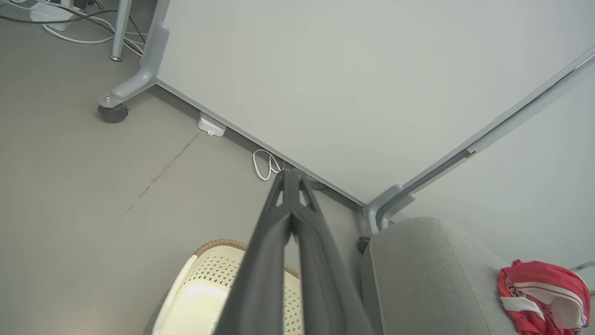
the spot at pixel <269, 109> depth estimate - 73.4 centimeters.
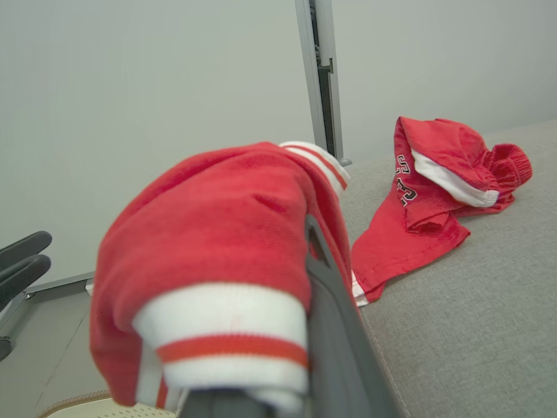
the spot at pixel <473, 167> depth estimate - 28.2 centimeters.
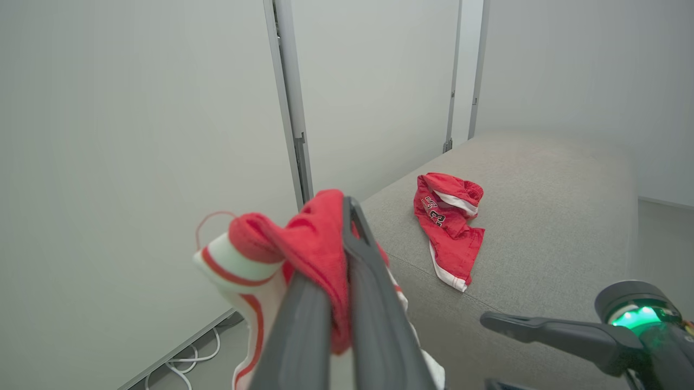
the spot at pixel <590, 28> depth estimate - 92.8 centimeters.
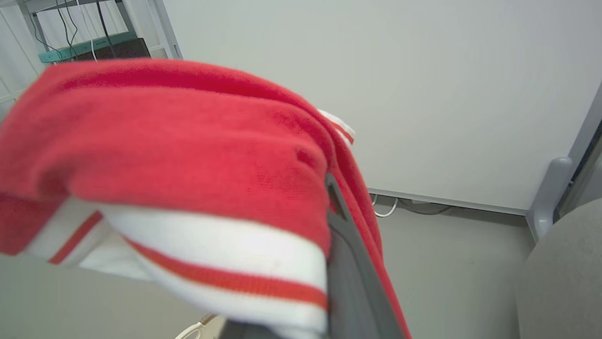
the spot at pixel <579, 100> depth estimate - 43.0 centimeters.
